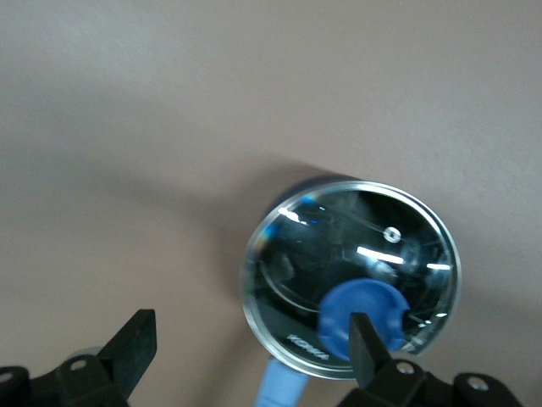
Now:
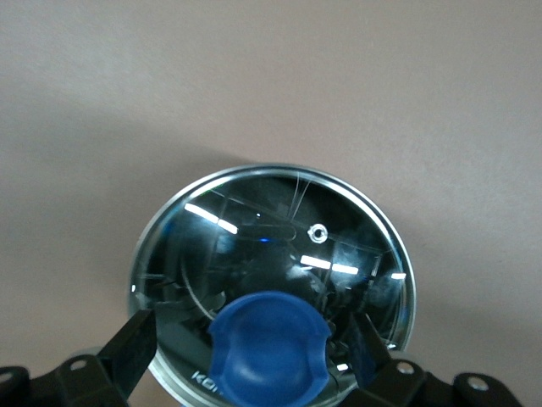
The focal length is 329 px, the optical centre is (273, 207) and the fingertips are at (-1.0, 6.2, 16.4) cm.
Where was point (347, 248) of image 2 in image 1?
[412, 246]
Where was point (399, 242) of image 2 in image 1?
[449, 241]
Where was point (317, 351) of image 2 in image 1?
[394, 320]
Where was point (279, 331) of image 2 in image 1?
[370, 306]
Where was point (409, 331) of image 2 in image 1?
[454, 306]
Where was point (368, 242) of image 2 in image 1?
[427, 241]
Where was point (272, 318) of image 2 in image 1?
[366, 297]
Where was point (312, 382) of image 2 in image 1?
[391, 341]
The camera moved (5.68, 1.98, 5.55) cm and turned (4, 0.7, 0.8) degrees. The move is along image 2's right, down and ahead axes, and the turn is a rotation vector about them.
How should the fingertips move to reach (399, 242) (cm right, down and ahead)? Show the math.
Match in image 1: (449, 241)
Lens distortion: small
With the camera's turn undone = (449, 241) rotated by (-4, -0.7, -0.8) degrees = (446, 262)
Parallax in x = 446 - 399 = 47 px
Pixels from centre = 446 - 273 = 173 px
Depth = (focal length * move right - pixels from centre * move ahead) / parallax = (329 * 5.68 - 173 * 5.55) / 47 = (1868.72 - 960.15) / 47 = 908.57 / 47 = 19.3 cm
Right of the camera = (x - centre x) * depth / focal length = (399 - 273) * 19.3 / 329 = 7.4 cm
Down from the camera = (y - centre y) * depth / focal length = (242 - 207) * 19.3 / 329 = 2.1 cm
From the fingertips = (right, down, depth) - fingertips = (7.4, 2.1, 19.3) - (-1.0, 6.2, 16.4) = (8.4, -4.1, 2.9) cm
Between the fingers? no
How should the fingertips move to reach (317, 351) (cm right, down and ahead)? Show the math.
Match in image 1: (394, 320)
Lens distortion: small
With the camera's turn undone = (394, 320) rotated by (-4, -0.7, -0.8) degrees = (394, 344)
Parallax in x = 394 - 317 = 77 px
Pixels from centre = 394 - 273 = 121 px
Depth = (focal length * move right - pixels from centre * move ahead) / parallax = (329 * 5.68 - 121 * 5.55) / 77 = (1868.72 - 671.55) / 77 = 1197.17 / 77 = 15.5 cm
Right of the camera = (x - centre x) * depth / focal length = (317 - 273) * 15.5 / 329 = 2.1 cm
Down from the camera = (y - centre y) * depth / focal length = (351 - 207) * 15.5 / 329 = 6.8 cm
From the fingertips = (right, down, depth) - fingertips = (2.1, 6.8, 15.5) - (-1.0, 6.2, 16.4) = (3.1, 0.6, -0.9) cm
Between the fingers? maybe
